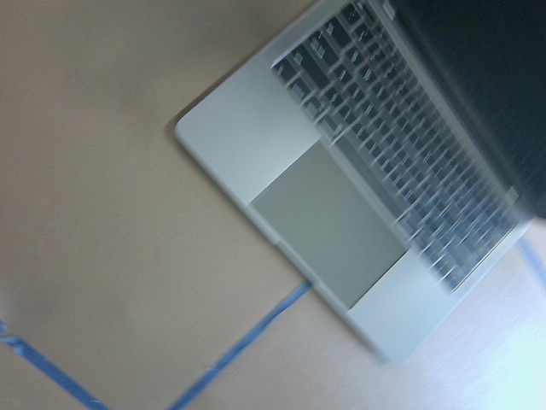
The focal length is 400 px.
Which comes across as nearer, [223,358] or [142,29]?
[142,29]

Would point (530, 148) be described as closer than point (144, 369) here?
No

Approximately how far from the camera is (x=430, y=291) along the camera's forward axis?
0.39 meters

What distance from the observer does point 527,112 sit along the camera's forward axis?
0.33m

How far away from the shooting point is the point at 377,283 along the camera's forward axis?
370 millimetres

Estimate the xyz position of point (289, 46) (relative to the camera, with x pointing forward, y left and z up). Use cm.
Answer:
(32.3, -1.3, 13.1)

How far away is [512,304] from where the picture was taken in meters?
0.42

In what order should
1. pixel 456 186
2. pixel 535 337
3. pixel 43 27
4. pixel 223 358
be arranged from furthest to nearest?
pixel 535 337 > pixel 456 186 > pixel 223 358 > pixel 43 27

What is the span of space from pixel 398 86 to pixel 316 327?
229 millimetres

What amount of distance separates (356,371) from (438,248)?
5.55 inches

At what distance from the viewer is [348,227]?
0.36 meters

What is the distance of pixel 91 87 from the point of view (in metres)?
0.29

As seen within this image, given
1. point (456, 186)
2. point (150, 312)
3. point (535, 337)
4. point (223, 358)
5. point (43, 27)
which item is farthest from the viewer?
point (535, 337)

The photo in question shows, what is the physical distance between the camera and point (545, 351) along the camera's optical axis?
445mm

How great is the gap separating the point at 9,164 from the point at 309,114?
0.748ft

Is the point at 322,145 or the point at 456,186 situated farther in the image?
the point at 456,186

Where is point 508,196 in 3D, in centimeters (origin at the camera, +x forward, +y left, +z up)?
(39.6, -23.5, 1.1)

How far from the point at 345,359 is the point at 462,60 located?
0.28m

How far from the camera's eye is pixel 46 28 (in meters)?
0.28

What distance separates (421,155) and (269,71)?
0.16 m

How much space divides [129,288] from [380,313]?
0.743ft

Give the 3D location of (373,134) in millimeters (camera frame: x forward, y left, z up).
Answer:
(352, -88, 64)

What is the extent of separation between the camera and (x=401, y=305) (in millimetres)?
380
